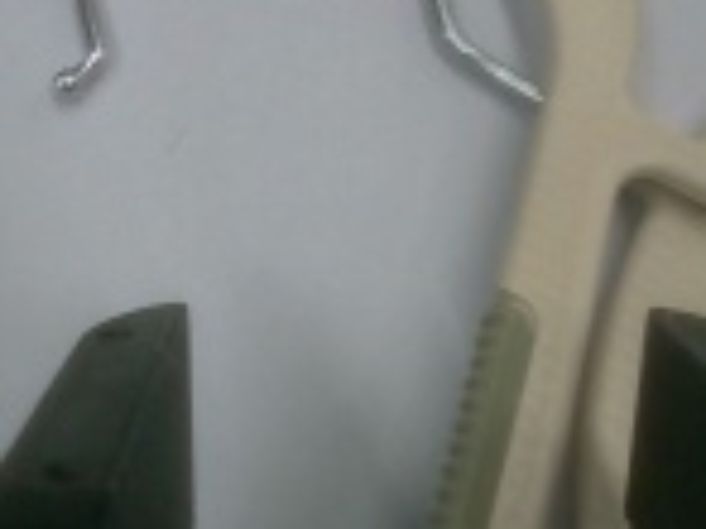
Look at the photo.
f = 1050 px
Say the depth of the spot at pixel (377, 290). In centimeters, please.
The spot at pixel (377, 290) lies at roughly 12.9 centimeters from the camera.
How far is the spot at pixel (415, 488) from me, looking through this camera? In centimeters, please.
Measured from the camera, the spot at pixel (415, 488) is 12.1 centimeters away.
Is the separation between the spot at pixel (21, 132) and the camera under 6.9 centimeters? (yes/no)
no
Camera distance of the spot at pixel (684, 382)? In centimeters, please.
The depth of the spot at pixel (684, 382) is 8.8 centimeters.
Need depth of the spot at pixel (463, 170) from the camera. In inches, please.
The camera is separated from the spot at pixel (463, 170) by 5.3 inches.
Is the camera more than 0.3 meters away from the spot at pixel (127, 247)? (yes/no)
no
